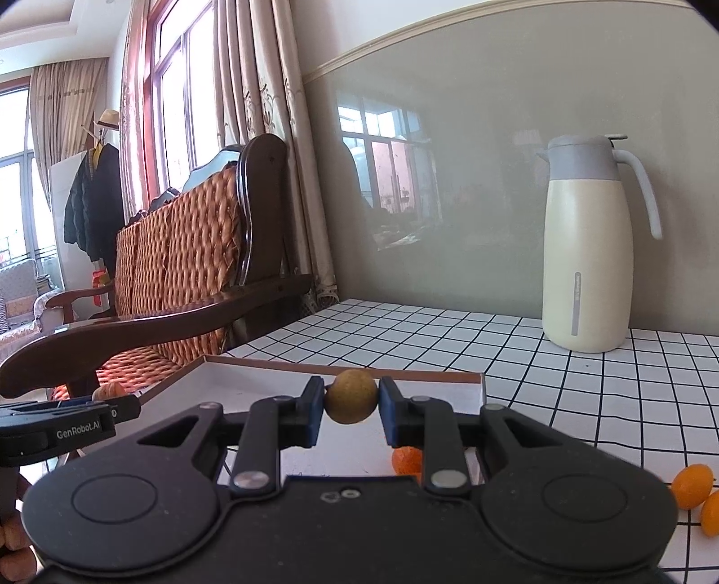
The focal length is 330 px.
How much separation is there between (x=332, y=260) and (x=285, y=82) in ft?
1.494

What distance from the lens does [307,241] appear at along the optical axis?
758mm

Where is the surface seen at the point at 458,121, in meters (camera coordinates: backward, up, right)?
(-0.501, 0.322, 0.184)

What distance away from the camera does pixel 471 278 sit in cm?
57.6

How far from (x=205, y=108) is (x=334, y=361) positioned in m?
1.334

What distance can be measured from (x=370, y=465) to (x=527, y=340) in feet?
0.961

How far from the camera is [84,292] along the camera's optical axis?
1.588 m

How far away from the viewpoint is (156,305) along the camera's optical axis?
3.405 feet

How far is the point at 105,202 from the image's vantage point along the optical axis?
168.8 cm

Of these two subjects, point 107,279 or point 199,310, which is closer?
point 199,310

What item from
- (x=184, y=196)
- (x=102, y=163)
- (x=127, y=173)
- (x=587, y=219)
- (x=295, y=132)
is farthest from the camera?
(x=102, y=163)

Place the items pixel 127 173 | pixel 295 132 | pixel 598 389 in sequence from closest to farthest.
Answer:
pixel 598 389 < pixel 295 132 < pixel 127 173

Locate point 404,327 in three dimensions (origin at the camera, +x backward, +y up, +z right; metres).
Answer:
(-0.535, -0.033, 0.083)

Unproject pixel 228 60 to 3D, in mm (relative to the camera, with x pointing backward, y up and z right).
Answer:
(-703, 686, -345)

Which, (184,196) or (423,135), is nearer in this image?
(423,135)

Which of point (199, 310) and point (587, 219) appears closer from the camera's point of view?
point (587, 219)

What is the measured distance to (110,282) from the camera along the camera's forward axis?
1.816 meters

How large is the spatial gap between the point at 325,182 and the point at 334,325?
0.354 m

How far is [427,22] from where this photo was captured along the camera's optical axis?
1.498 ft

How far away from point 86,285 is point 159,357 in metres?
1.840

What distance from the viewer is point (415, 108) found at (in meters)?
0.545

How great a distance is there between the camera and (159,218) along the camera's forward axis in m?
1.059

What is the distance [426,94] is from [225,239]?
51.1cm
